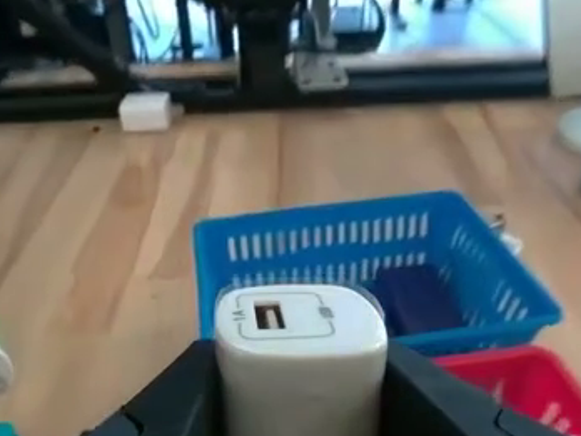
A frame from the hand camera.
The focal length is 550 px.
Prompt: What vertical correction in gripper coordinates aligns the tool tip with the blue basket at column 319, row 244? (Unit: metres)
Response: Down 0.039m.

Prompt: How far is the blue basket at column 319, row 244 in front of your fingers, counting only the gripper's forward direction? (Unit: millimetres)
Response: 207mm.

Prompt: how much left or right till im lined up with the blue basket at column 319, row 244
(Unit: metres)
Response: Right 0.028m.

